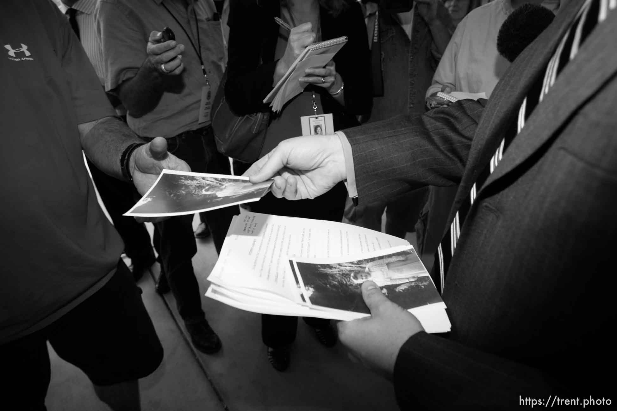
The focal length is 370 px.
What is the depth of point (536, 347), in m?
0.326
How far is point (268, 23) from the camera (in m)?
0.731
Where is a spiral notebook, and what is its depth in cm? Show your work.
Position in the image: (298, 69)
Opposite edges: (270, 103), (346, 36)
Span in pixels = sqrt((346 - 270)^2 + (103 - 36)^2) = 101 px
True span: about 18.6 cm
Depth = focal length * true span / span in pixels = 370 * 18.6 / 101 = 68.1 cm
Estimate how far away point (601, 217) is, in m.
0.280
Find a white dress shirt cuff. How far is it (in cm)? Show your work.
Position in the image: (348, 165)
Opposite edges: (342, 131), (353, 198)
Span in pixels = sqrt((353 - 342)^2 + (198 - 131)^2) = 68 px
True span: about 9.4 cm
Depth = focal length * true span / span in pixels = 370 * 9.4 / 68 = 51.1 cm
